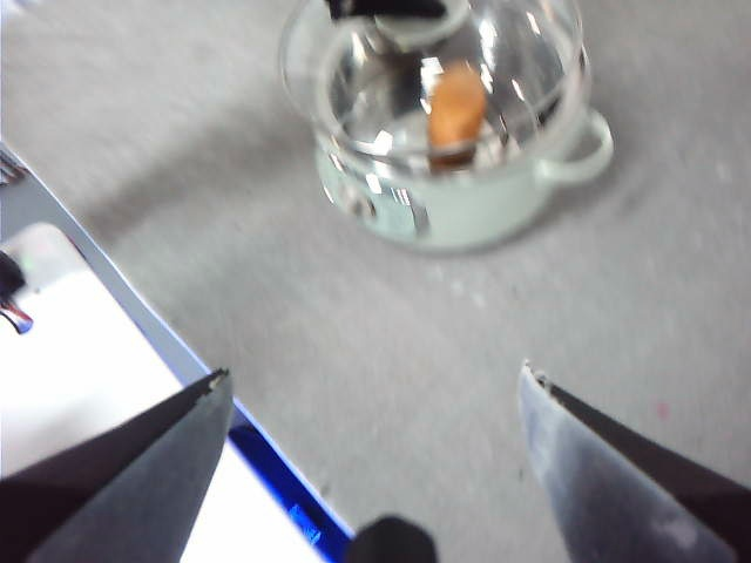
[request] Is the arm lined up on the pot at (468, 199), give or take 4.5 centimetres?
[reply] No
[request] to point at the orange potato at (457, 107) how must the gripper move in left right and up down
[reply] 6.5 centimetres to the right / 4.5 centimetres up
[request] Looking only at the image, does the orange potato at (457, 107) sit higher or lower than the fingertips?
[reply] Higher
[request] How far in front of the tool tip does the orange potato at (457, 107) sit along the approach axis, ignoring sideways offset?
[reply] 38.0 centimetres
